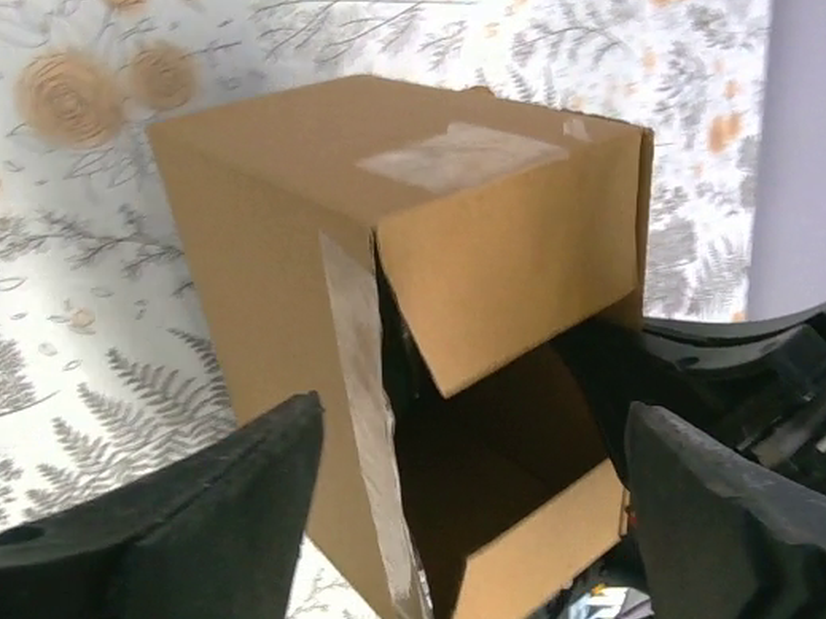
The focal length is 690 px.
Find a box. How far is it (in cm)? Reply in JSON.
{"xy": [462, 194], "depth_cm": 18.5}
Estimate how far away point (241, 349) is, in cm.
29.3
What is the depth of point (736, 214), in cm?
78.8
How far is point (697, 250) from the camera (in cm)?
73.2
